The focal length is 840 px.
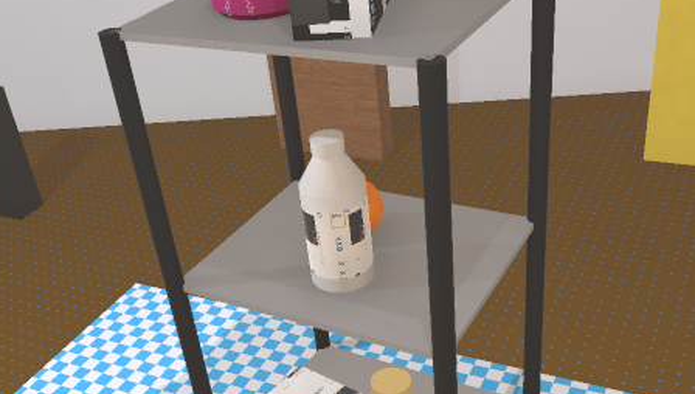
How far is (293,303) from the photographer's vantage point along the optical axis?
0.772 meters

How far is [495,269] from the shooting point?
2.588 ft

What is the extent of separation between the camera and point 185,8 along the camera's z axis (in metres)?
0.732

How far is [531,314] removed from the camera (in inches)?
35.76

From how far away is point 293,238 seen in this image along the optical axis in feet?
2.866

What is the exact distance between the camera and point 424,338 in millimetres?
708

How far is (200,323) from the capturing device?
1196 millimetres

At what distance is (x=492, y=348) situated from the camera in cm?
238.1

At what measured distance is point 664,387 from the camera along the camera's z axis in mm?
2181
